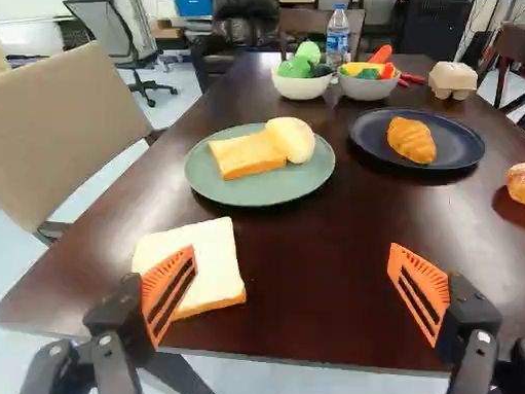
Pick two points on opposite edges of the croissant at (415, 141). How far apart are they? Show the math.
True span ≈ 9.0 cm
Edge pixels: (386, 135), (434, 145)
Apparent span = √((434 − 386)² + (145 − 135)²) = 49 px
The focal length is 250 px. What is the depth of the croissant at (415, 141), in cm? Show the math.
Depth = focal length × true span / apparent span = 250 × 9.0 / 49 = 45.9 cm
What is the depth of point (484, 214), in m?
0.35
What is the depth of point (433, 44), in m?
3.04
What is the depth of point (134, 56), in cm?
232.8
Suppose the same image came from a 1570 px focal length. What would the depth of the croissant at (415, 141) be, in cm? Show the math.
Depth = focal length × true span / apparent span = 1570 × 9.0 / 49 = 288.4 cm
